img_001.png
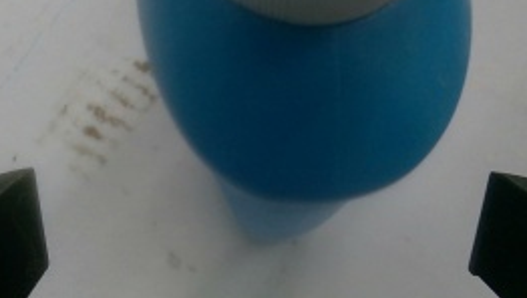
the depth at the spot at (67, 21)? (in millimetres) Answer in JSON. {"value_mm": 238}
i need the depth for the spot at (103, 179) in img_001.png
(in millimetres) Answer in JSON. {"value_mm": 221}
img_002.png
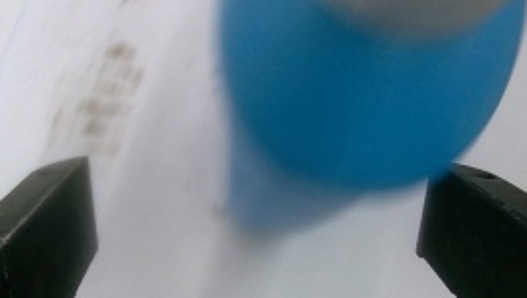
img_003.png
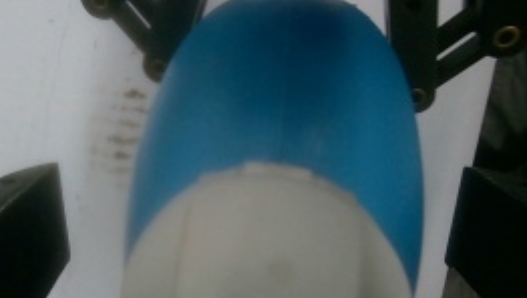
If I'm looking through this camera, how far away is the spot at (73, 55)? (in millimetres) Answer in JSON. {"value_mm": 309}
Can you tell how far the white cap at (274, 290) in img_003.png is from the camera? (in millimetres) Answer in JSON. {"value_mm": 38}
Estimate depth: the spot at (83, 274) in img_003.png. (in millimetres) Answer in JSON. {"value_mm": 304}
